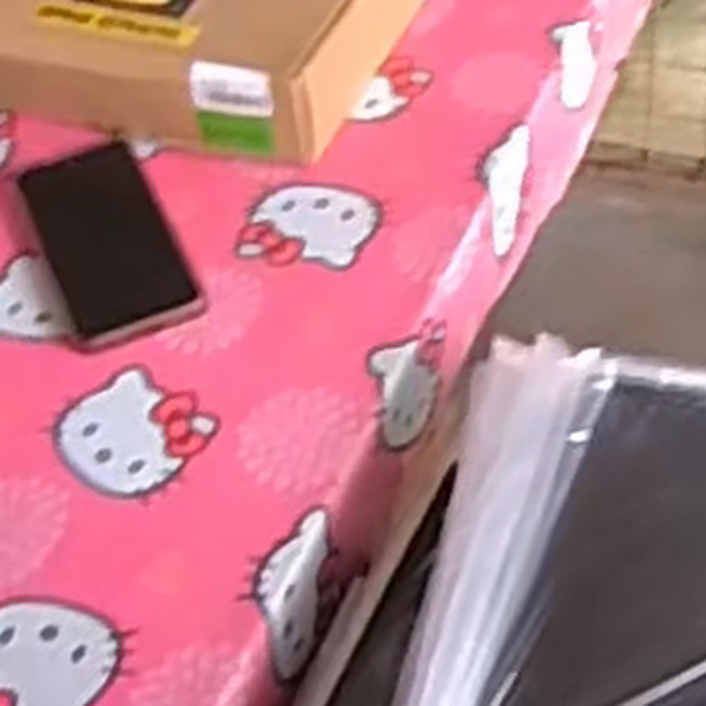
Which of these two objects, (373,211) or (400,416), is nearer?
(400,416)

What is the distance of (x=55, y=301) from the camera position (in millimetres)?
895

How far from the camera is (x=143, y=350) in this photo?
33.76 inches

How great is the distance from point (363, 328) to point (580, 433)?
174mm

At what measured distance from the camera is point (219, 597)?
73.5cm

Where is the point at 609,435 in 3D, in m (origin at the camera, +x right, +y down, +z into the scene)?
(0.124, 0.040, 0.723)

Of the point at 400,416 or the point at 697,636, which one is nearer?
the point at 697,636

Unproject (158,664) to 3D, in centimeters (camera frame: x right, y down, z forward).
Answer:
(-9.0, 14.6, 71.5)

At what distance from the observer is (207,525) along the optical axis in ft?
2.522

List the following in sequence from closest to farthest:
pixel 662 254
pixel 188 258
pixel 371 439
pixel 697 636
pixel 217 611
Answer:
pixel 697 636
pixel 217 611
pixel 371 439
pixel 188 258
pixel 662 254

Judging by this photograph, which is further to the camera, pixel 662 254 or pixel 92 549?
pixel 662 254

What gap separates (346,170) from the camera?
946 millimetres

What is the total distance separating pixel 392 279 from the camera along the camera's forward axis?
875mm

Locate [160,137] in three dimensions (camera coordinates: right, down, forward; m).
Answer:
(-0.125, -0.141, 0.990)

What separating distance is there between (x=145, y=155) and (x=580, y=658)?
48.6 centimetres

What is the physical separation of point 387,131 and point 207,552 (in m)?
0.341

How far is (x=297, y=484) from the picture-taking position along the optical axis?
780 mm

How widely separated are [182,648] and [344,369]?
187 millimetres

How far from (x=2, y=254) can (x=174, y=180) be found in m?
0.114

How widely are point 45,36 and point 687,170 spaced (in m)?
0.695

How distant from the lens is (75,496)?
0.793 m

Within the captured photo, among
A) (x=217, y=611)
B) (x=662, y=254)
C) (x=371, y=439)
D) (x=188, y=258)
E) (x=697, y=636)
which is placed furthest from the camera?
(x=662, y=254)

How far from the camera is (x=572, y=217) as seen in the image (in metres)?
1.479
